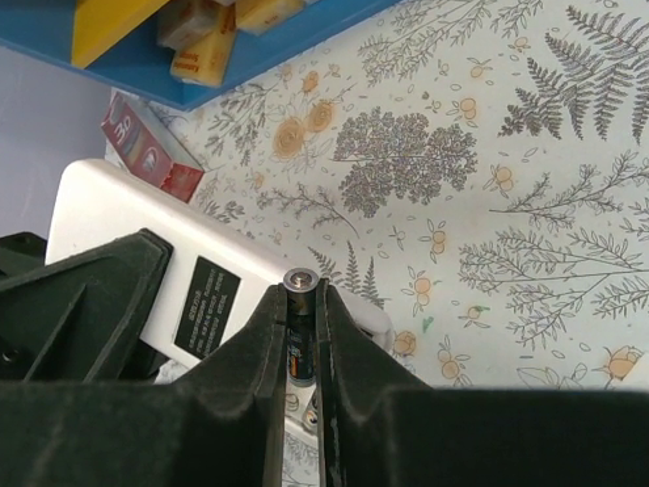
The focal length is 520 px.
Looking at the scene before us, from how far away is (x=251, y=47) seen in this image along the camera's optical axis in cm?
51.9

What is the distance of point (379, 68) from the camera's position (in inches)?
16.59

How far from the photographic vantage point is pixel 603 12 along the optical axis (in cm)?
31.3

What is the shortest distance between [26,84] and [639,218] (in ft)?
2.41

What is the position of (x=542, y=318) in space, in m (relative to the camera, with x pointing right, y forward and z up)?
(0.132, 0.316, -0.045)

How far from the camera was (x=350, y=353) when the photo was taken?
0.311 ft

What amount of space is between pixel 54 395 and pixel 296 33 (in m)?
0.49

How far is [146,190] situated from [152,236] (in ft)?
0.06

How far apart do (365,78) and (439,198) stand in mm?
131

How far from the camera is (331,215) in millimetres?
436

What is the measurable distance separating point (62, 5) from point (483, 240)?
45.3cm

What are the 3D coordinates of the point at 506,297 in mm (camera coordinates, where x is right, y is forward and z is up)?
(116, 331, -34)

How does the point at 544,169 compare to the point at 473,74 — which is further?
the point at 473,74

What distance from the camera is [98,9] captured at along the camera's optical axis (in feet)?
1.52

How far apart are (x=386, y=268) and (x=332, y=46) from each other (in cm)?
21.0

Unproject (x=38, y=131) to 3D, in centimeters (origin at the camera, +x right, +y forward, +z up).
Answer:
(-39.6, 69.4, 15.4)

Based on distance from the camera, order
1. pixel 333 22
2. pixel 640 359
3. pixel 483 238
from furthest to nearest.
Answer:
pixel 333 22, pixel 483 238, pixel 640 359

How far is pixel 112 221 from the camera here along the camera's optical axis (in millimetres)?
179

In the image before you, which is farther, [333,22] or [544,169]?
[333,22]

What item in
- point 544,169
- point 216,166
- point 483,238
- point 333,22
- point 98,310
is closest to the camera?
point 98,310

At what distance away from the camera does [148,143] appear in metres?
0.57

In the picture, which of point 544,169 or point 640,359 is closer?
point 640,359

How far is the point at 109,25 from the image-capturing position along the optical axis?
443 mm
